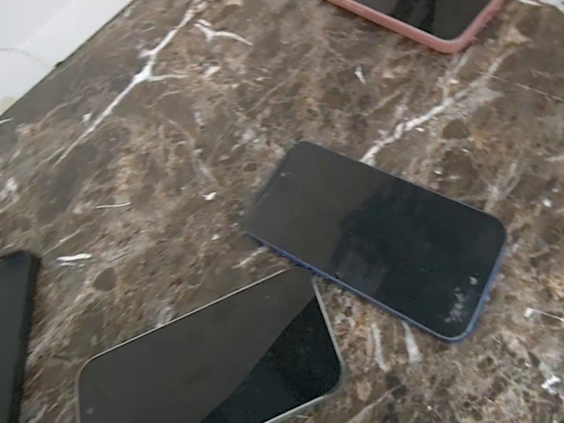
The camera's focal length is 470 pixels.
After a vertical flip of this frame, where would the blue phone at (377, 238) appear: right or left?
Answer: right
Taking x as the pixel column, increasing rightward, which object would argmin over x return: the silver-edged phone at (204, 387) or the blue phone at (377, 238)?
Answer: the silver-edged phone
